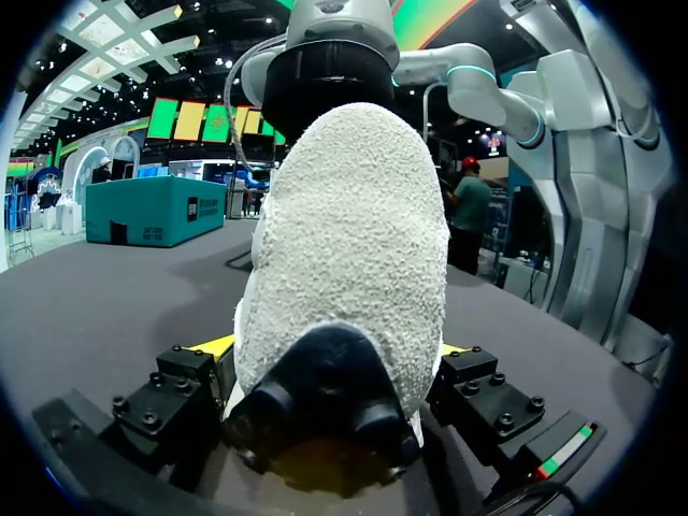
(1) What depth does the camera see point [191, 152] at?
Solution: About 422.2 centimetres
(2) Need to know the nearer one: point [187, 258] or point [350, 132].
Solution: Point [350, 132]
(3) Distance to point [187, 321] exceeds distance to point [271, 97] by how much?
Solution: About 6.4 centimetres
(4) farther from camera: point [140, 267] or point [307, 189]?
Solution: Point [140, 267]
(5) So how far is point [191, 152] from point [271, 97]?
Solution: About 589.4 centimetres
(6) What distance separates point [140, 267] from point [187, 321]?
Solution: About 18.7 centimetres
